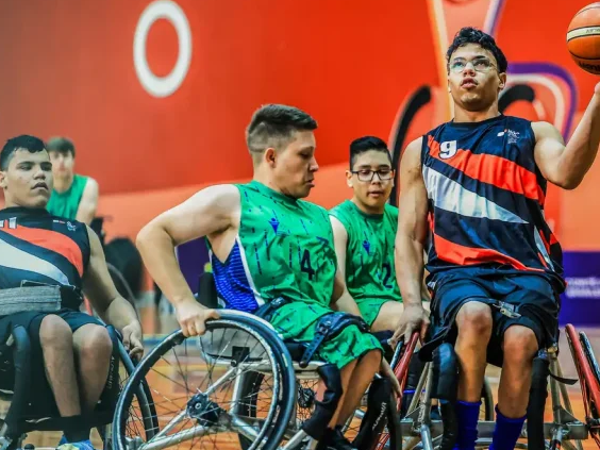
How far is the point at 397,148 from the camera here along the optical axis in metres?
19.1

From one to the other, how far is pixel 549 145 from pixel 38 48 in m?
15.1

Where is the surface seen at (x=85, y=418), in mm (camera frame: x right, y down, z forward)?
(-584, 528, 5417)

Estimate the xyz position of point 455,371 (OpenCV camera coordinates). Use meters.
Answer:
(0.41, 0.39, 5.26)

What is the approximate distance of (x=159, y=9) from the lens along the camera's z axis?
20.0m

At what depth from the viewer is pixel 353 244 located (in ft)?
23.6

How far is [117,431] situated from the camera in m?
4.78

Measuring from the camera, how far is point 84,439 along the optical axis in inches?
215

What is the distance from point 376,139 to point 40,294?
7.58ft

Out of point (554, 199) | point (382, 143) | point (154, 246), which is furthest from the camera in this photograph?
point (554, 199)

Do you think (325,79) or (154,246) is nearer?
(154,246)

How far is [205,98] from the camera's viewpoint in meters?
19.9

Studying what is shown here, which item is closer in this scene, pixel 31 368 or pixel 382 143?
pixel 31 368

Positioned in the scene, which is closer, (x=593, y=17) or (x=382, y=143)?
(x=593, y=17)

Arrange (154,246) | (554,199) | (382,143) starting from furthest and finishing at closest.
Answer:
(554,199) → (382,143) → (154,246)

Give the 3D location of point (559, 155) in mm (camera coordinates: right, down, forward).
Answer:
(715, -191, 5460)

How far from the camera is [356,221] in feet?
24.1

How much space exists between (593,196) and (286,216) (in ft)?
46.9

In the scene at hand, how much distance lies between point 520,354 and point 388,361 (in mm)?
1245

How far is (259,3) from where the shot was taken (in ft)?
64.3

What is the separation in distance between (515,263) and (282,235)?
734 millimetres

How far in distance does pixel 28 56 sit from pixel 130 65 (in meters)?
1.04

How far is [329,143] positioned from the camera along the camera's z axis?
19222 mm
